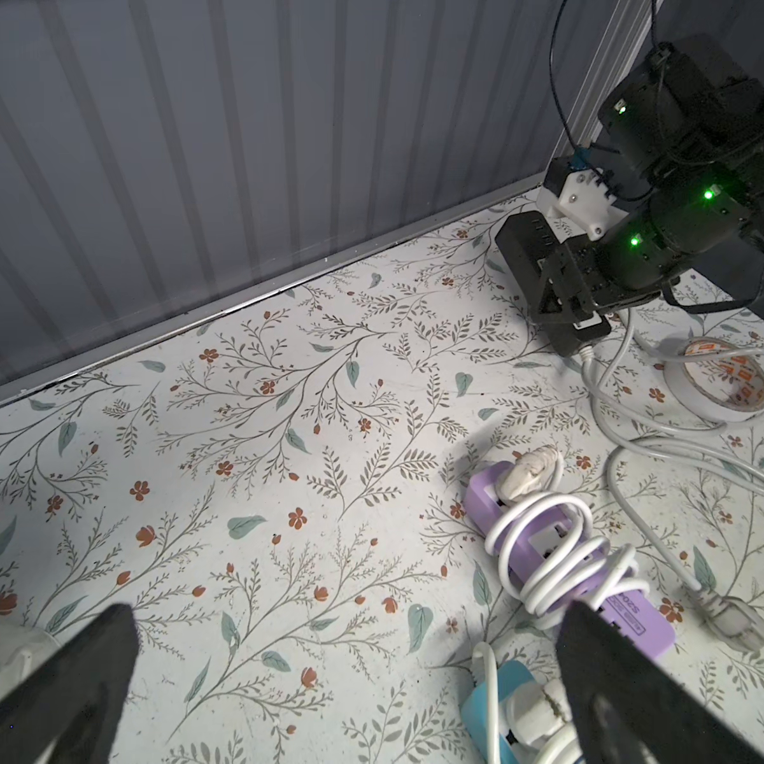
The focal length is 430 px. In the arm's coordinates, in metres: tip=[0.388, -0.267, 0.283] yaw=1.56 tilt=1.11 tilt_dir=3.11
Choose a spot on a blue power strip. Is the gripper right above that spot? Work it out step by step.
Blue power strip: at (500, 703)
Spot straight below the gripper: (333, 691)
Gap right in the picture ≈ 0.106 m
Gap up in the picture ≈ -0.009 m
Picture right, in the arm's axes = (cos(yaw), sin(yaw)) = (cos(1.56), sin(1.56)) = (0.011, 1.000)
Picture up, in the arm's axes = (-sin(yaw), cos(yaw)) = (-1.000, 0.011)
Move = gap right × picture right + gap up × picture up = 0.106 × (0.011, 1.000) + (-0.009) × (-1.000, 0.011) = (0.010, 0.106) m
Target = tip + move = (0.388, -0.267) + (0.010, 0.106) = (0.398, -0.161) m
Distance to move = √(0.010² + 0.106²) = 0.106 m
Lined up (within 0.02 m)? 0.106 ≥ 0.02, so no
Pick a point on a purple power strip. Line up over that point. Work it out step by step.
Purple power strip: at (569, 549)
Spot straight below the gripper: (333, 691)
Gap right in the picture ≈ 0.161 m
Gap up in the picture ≈ 0.071 m
Picture right, in the arm's axes = (cos(yaw), sin(yaw)) = (cos(1.56), sin(1.56)) = (0.011, 1.000)
Picture up, in the arm's axes = (-sin(yaw), cos(yaw)) = (-1.000, 0.011)
Move = gap right × picture right + gap up × picture up = 0.161 × (0.011, 1.000) + 0.071 × (-1.000, 0.011) = (-0.069, 0.162) m
Target = tip + move = (0.388, -0.267) + (-0.069, 0.162) = (0.319, -0.105) m
Distance to move = √((-0.069)² + 0.162²) = 0.176 m
Lined up before the move (within 0.02 m)? 0.176 ≥ 0.02, so no
